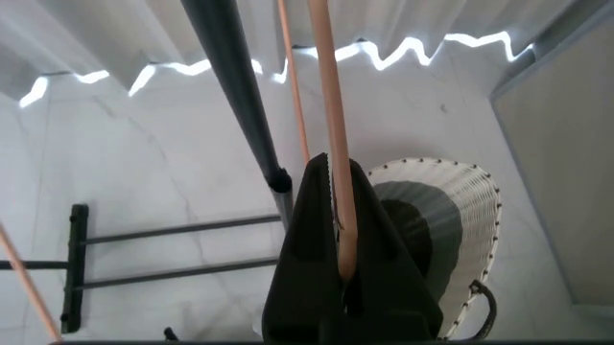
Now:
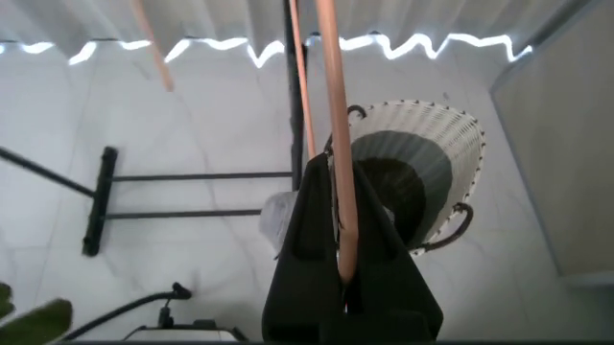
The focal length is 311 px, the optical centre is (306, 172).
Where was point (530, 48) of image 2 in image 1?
[531, 46]
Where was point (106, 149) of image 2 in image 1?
[75, 207]
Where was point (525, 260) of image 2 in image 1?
[537, 287]
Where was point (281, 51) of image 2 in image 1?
[259, 71]
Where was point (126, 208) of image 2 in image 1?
[105, 274]
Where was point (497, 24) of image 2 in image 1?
[495, 23]
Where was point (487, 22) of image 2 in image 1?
[485, 22]
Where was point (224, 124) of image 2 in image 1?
[203, 164]
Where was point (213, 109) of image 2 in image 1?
[189, 148]
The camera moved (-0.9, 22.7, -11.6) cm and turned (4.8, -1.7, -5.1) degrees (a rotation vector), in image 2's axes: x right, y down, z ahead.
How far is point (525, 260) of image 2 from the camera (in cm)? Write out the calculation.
Same point in image 1: (537, 287)
Lens distortion: small
Corrected for the turn = (537, 287) rotated by (-4.8, 1.7, 5.1) degrees = (548, 343)
Shift in y = 343 − 260 = 83 px
Pixels from centre = 343 − 172 = 171 px
Depth = (focal length × move down − pixels from centre × move ahead) ÷ shift = (311 × 22.7 − 171 × (-11.6)) ÷ 83 = (7059.7 − (-1983.6)) ÷ 83 = 9043.3 ÷ 83 = 109.0 cm
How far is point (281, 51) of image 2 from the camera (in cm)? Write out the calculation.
Same point in image 1: (259, 71)
Lens distortion: small
Corrected for the turn = (259, 71) rotated by (-4.8, 1.7, 5.1) degrees = (277, 96)
Shift in y = 96 − 51 = 45 px
Pixels from centre = 96 − 172 = -76 px
Depth = (focal length × move down − pixels from centre × move ahead) ÷ shift = (311 × 22.7 − (-76) × (-11.6)) ÷ 45 = (7059.7 − 881.6) ÷ 45 = 6178.1 ÷ 45 = 137.3 cm
